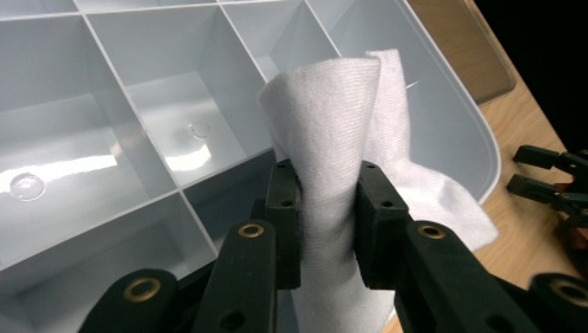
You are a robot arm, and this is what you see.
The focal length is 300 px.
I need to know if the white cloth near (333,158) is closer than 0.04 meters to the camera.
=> nope
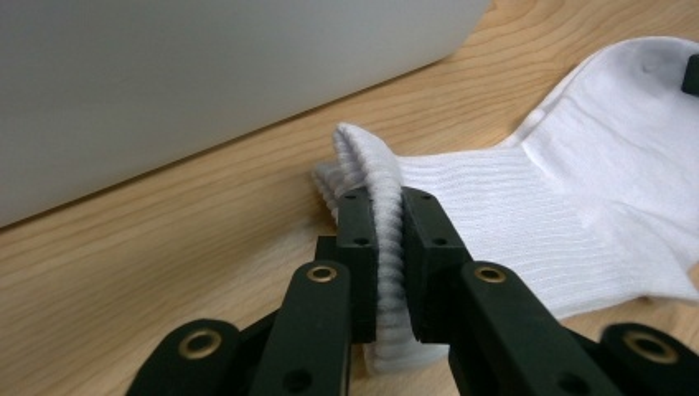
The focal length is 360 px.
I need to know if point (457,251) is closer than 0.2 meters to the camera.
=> yep
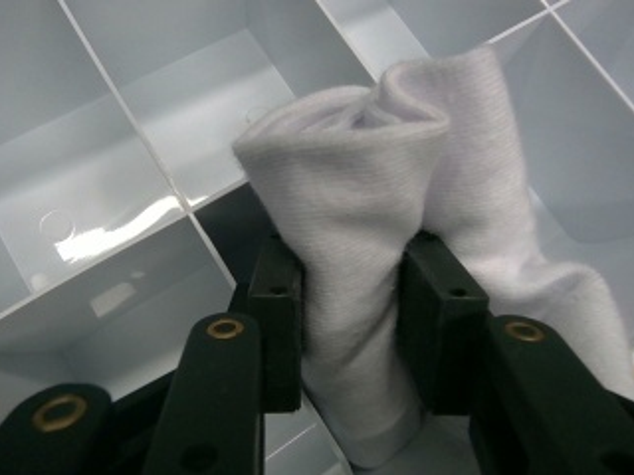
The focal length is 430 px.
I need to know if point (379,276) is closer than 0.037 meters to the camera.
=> nope
